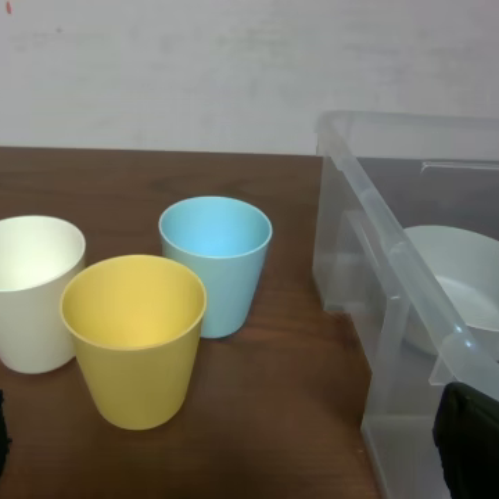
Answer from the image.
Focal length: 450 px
Question: Is 'go right' good advice for getting the gripper to the yellow cup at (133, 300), judging by the camera view?
Answer: no

Question: To set a sponge in the same half of the image as the yellow cup, should the robot put it in the right or left half?
Answer: left

Question: Which side should I shove the container at (491, 178) from, right or left, so it slides out of the frame across the closer side edge?
Answer: left

Question: Pulling the container at (491, 178) to centre it in the picture: is the leading edge its right or left side?
Answer: left

